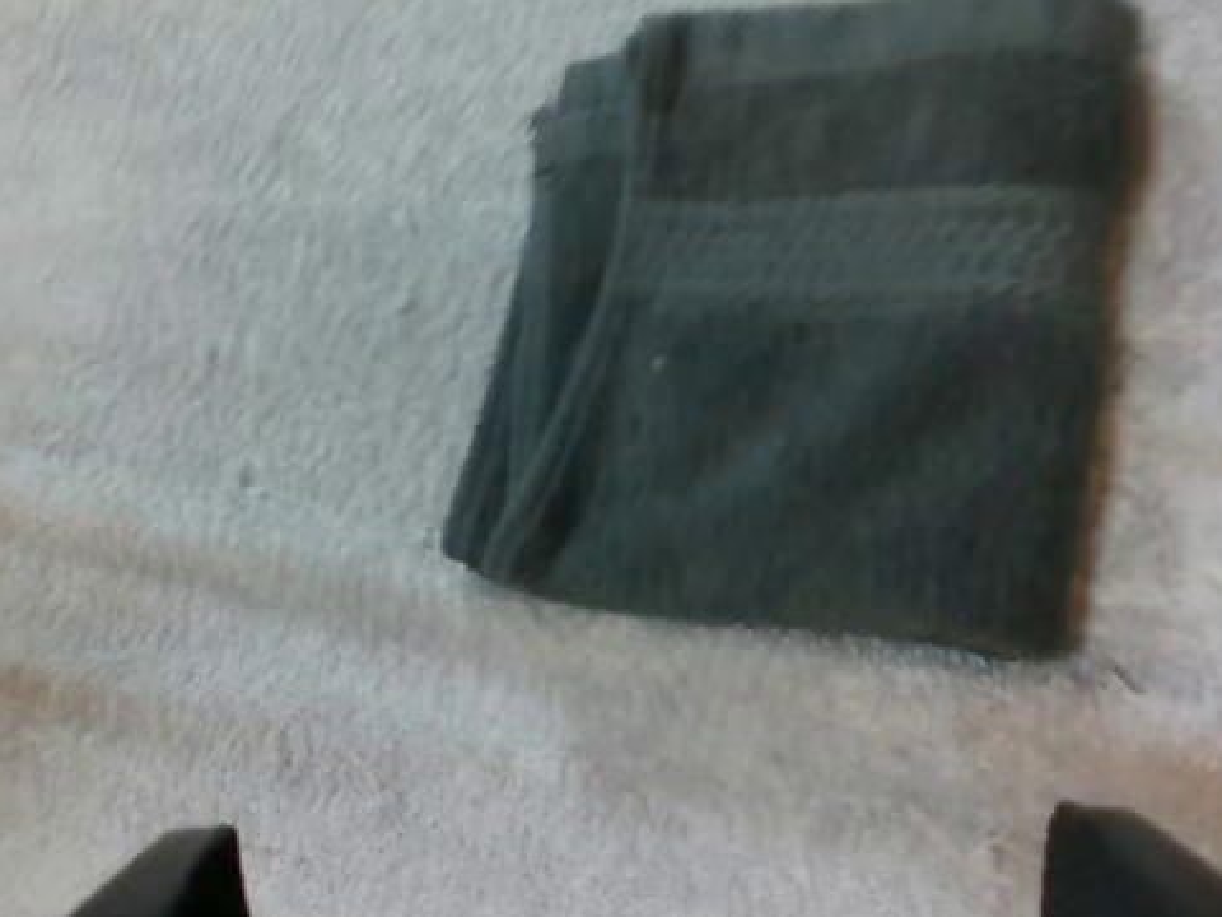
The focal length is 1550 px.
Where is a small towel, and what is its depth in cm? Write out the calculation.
Pixel: (793, 396)
Edge pixels: (752, 623), (833, 6)
Size in pixels = sqrt((833 - 752)^2 + (623 - 6)^2) = 622 px
Physical size: about 17.0 cm
Distance from the camera = focal length * physical size / size in pixels = 1550 * 17.0 / 622 = 42.4 cm
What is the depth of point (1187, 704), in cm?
34.0
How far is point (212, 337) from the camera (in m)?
0.501
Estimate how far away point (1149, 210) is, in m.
0.371
